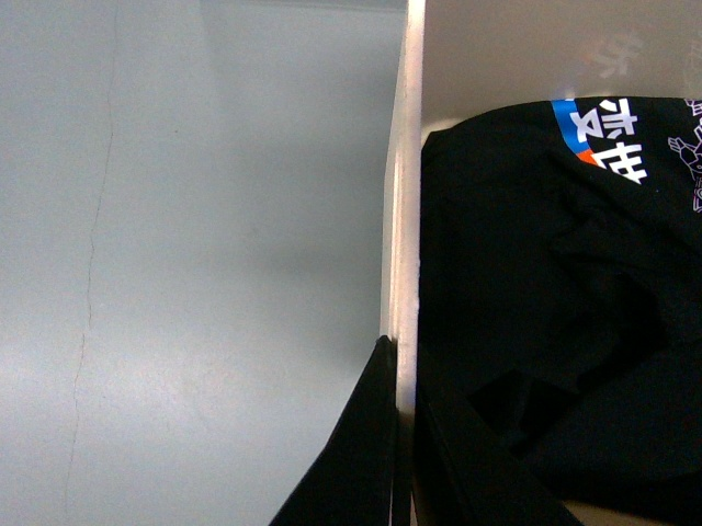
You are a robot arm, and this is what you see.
<question>garment visible? Return a boolean.</question>
<answer>True</answer>
<question>Is it more than 200 millimetres from the camera to the spot at <299, 336>? Return a boolean.</question>
<answer>True</answer>
<question>Find the depth of the spot at <682, 218>. Tell me briefly.</question>
<answer>It's about 264 millimetres away.</answer>
